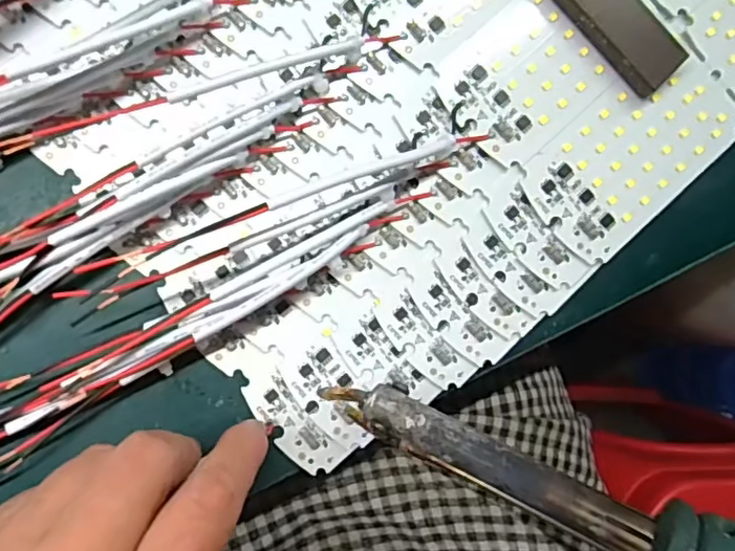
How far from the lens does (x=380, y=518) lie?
317 mm

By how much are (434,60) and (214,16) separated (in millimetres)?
85

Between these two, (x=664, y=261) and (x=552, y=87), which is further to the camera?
(x=664, y=261)

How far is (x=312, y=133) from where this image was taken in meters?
0.23

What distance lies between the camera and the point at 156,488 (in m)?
0.17

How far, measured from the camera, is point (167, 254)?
0.739ft

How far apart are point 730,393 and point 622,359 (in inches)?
5.83

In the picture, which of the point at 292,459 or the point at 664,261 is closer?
the point at 292,459

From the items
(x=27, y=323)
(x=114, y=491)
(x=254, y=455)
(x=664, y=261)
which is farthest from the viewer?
(x=664, y=261)

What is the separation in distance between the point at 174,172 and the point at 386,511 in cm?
21.5

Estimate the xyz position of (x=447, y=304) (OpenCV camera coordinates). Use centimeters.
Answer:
(3.1, 1.1, 23.5)

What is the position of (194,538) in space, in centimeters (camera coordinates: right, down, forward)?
(-4.8, 7.2, 16.3)

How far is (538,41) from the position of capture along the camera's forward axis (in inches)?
9.03

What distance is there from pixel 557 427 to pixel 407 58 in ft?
0.81

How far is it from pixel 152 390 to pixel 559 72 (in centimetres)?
19.8

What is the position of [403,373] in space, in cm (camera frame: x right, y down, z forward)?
(1.4, 3.9, 23.6)

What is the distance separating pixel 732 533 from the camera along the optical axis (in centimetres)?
14.9

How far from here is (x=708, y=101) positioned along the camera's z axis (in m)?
0.24

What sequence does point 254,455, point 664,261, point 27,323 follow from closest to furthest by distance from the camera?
point 254,455 → point 27,323 → point 664,261

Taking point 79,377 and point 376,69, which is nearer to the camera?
point 79,377

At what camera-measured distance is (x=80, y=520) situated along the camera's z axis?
15.8cm

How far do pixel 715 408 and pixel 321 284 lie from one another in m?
0.89

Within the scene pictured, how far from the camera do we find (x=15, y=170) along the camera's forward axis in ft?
0.72
